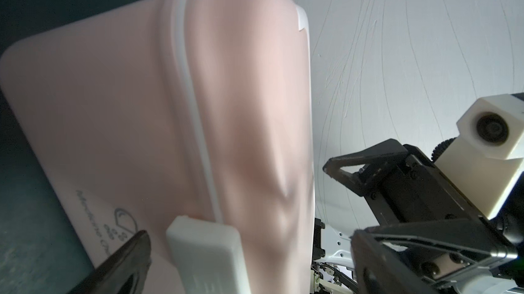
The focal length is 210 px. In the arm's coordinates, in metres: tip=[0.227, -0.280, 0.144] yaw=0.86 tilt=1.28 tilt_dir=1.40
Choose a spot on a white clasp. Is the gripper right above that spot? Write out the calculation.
White clasp: pixel (210, 244)
Going straight down, the gripper lands at: (112, 219)
Offset right in the picture ≈ -0.012 m (measured in the arm's xy plane; from this camera angle, the point appears right of the landing spot)
Offset up in the picture ≈ 0.004 m
Picture right, in the arm's axes = (cos(yaw), sin(yaw)) = (cos(0.86), sin(0.86)) = (0.652, 0.758)
Picture up, in the arm's axes = (-sin(yaw), cos(yaw)) = (-0.758, 0.652)
Move = offset right × picture right + offset up × picture up = -0.012 × (0.652, 0.758) + 0.004 × (-0.758, 0.652) = (-0.011, -0.006) m
Goal = tip + move = (0.227, -0.280) + (-0.011, -0.006) = (0.216, -0.286) m
Distance to move = √((-0.011)² + (-0.006)²) = 0.013 m
Lined up (within 0.02 m)? 0.013 < 0.02, so yes
